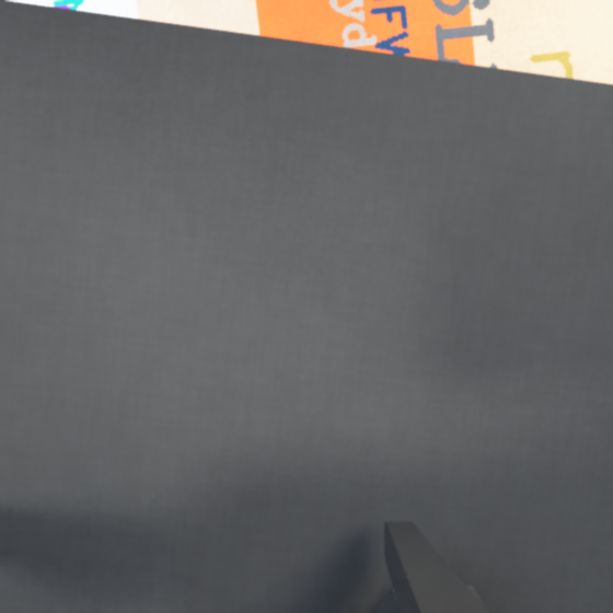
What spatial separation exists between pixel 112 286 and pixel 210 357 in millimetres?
26

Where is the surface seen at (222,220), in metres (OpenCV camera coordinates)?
(-0.018, -0.018, 0.096)

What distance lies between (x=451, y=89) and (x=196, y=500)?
0.344ft

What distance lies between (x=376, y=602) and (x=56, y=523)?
0.241 feet

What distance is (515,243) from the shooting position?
0.10 metres

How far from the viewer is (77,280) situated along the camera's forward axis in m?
0.10

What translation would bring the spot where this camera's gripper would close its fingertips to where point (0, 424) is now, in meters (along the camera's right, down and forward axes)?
(-0.035, -0.022, 0.005)

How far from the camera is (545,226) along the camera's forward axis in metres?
0.10

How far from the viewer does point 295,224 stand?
9.6 cm

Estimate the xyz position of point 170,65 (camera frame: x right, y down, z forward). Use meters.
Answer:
(-0.028, -0.050, 0.093)

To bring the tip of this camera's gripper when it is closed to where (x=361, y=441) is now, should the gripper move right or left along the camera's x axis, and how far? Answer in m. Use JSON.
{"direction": "right", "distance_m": 0.043}

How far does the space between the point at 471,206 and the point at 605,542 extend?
0.08 metres

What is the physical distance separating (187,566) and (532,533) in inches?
3.08

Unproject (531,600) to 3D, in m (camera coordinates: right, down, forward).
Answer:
(0.052, 0.068, 0.103)

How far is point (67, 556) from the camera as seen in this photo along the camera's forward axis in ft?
0.33

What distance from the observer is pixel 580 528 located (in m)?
0.10

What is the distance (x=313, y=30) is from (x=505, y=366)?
0.08m

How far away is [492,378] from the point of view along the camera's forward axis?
10.0 centimetres

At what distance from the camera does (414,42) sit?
3.75 inches

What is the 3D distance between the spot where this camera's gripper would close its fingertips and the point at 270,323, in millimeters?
50

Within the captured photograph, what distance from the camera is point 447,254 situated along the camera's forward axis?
98 mm
